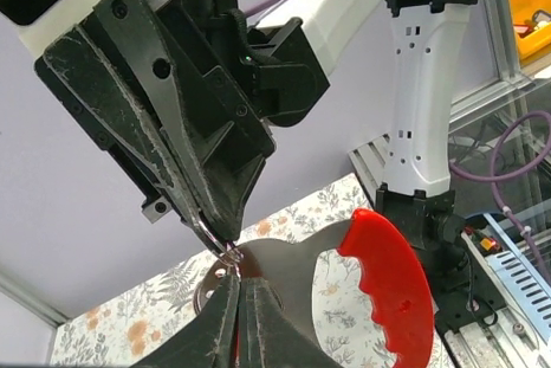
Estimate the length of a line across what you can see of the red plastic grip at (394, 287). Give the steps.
Physical size: about 2.4 cm
Opposite edges: (371, 299), (424, 274)
Apparent size = sqrt((424 - 371)^2 + (299 - 274)^2) = 59 px
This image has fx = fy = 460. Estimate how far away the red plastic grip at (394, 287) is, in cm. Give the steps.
Distance = focal length * physical size / apparent size = 460 * 2.4 / 59 = 18.7 cm
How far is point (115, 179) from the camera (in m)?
0.837
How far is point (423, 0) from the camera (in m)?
0.442
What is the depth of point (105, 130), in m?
0.212
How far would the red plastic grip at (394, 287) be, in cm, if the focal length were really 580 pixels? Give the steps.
Distance = focal length * physical size / apparent size = 580 * 2.4 / 59 = 23.6 cm
